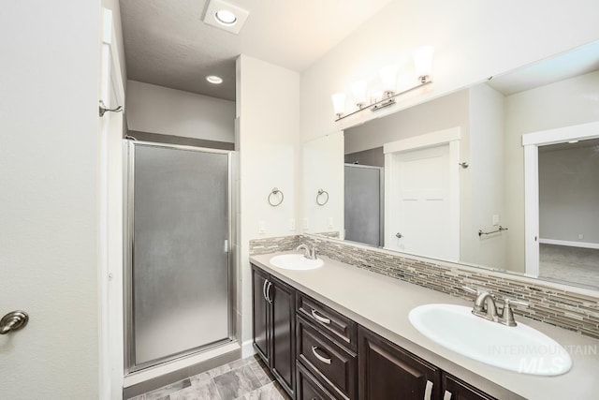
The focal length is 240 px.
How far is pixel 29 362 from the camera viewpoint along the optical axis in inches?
33.1

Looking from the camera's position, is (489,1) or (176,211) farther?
(176,211)

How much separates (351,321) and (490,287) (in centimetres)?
70

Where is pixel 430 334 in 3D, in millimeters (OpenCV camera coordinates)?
(498, 514, 909)

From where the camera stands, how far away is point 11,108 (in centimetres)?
83

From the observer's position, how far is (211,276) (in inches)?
85.0

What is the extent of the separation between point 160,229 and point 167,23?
1.57 meters

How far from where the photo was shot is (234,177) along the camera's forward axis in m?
2.27

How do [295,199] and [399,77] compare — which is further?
[295,199]

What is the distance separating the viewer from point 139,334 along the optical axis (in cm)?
187

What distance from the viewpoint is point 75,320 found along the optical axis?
2.96 feet

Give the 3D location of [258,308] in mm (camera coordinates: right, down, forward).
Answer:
(-352, 938, 2059)

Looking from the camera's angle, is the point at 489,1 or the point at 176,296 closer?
the point at 489,1

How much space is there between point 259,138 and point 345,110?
0.83 meters

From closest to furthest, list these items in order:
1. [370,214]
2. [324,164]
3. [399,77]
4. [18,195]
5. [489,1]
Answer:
[18,195], [489,1], [399,77], [370,214], [324,164]

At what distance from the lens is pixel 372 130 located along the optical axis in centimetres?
182

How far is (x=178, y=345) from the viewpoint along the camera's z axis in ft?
6.66

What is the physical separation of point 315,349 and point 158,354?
4.68ft

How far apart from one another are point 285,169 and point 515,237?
1.81 m

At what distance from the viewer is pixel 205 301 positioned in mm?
2139

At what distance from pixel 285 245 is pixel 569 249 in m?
1.93

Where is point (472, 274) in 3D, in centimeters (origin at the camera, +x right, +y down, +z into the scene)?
(89, 38, 122)

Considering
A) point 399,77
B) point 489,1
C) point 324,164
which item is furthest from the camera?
point 324,164
